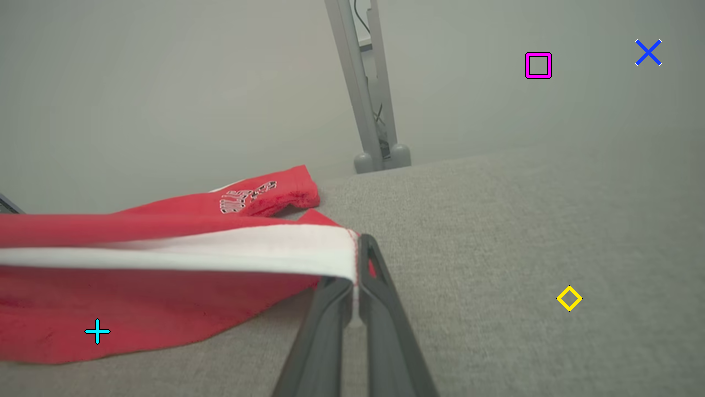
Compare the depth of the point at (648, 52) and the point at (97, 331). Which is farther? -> The point at (648, 52)
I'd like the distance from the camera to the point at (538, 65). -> About 42.6 cm
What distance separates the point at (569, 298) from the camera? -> About 12.8 cm
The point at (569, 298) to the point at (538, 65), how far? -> About 45.8 cm
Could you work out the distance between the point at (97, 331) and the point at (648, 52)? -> About 74.6 cm
